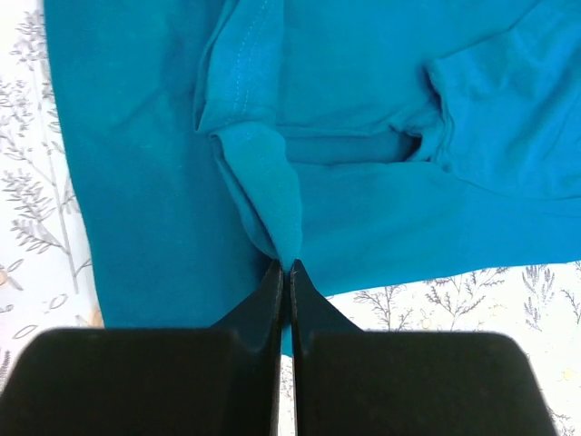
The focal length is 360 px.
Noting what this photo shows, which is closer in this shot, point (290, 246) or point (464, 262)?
point (290, 246)

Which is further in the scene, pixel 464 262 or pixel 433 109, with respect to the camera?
pixel 464 262

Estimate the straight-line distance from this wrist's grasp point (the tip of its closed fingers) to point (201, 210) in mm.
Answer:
78

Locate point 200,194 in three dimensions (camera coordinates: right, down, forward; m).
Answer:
(-0.052, -0.015, 0.204)

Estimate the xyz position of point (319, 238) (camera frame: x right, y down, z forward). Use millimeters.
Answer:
(19, 11, 238)

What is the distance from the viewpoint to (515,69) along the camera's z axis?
0.251 meters

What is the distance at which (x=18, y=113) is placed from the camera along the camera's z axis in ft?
0.624

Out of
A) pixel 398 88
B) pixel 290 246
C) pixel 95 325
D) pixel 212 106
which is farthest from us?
pixel 398 88

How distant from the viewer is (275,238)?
149mm

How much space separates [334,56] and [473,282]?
205mm

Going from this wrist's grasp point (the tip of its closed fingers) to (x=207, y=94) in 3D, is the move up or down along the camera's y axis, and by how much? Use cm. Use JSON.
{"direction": "up", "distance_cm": 8.4}

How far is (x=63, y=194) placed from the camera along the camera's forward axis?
201 mm

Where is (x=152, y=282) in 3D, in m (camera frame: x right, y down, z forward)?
(-0.080, 0.035, 0.207)

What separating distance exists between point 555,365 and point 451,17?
0.315m

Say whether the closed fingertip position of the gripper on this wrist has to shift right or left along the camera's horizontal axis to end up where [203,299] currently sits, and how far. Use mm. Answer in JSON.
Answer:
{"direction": "left", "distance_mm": 50}

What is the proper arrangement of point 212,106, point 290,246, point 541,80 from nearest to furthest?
point 290,246 < point 212,106 < point 541,80

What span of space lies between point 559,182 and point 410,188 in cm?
14.1

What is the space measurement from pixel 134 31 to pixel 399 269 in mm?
226

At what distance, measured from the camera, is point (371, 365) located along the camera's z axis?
32mm

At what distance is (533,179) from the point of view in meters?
0.279

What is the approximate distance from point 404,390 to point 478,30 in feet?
0.965

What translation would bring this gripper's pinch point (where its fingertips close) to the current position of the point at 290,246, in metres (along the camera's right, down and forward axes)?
(0.001, -0.009, 0.000)

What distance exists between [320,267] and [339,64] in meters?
0.133

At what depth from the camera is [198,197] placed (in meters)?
0.204

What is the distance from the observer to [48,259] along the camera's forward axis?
20.3cm

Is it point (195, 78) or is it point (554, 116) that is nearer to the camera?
point (195, 78)

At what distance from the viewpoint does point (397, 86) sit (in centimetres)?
23.9
